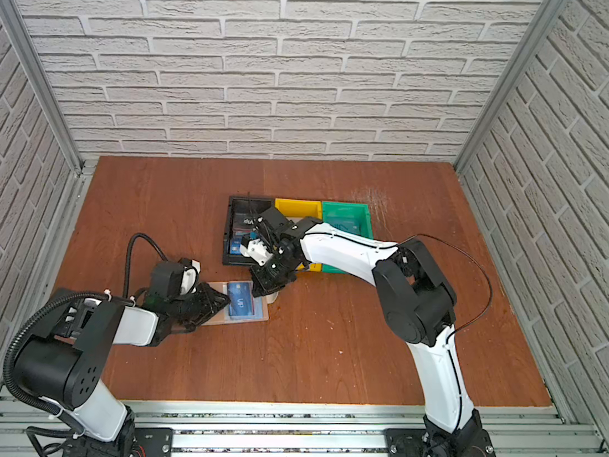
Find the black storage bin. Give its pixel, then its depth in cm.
(242, 213), 109.6 cm
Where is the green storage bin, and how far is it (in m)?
(352, 216), 1.186 m
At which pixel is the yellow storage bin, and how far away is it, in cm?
(307, 208), 104.3 cm
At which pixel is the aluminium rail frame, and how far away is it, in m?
(25, 437), 0.690 m
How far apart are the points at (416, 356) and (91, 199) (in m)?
0.928
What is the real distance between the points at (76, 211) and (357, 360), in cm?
83.8
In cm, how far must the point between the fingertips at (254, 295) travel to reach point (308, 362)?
19.3
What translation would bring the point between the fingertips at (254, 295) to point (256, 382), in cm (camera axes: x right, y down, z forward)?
0.4, 15.7, -11.7
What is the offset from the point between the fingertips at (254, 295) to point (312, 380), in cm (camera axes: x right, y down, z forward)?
12.1, 15.2, -11.6
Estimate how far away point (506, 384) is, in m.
0.849
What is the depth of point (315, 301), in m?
0.962
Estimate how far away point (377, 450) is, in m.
0.771
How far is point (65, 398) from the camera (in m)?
0.457
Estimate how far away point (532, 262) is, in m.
0.969
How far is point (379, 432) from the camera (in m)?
0.797
